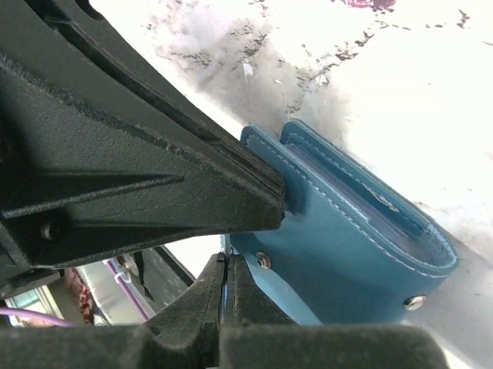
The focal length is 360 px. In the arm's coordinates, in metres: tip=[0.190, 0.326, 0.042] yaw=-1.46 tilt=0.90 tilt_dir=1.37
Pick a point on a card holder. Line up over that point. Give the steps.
Card holder: pixel (354, 251)
Spot straight below the gripper: (251, 250)
Error right in the image: about 0.047 m
Error up in the image: about 0.032 m
Image right, in the arm's axes = (cos(yaw), sin(yaw)) = (cos(-1.46), sin(-1.46)) = (0.111, -0.994)
Image up, in the arm's axes = (-sin(yaw), cos(yaw)) = (0.994, 0.111)
Move = error right * image right + error up * image up = 0.047 * (0.111, -0.994) + 0.032 * (0.994, 0.111) = (0.037, -0.043) m
New position = tip + move = (0.190, 0.326) + (0.037, -0.043) = (0.227, 0.283) m
Distance to move = sqrt(0.037^2 + (-0.043)^2) = 0.057 m
Already lined up (within 0.02 m)? 0.057 >= 0.02, so no
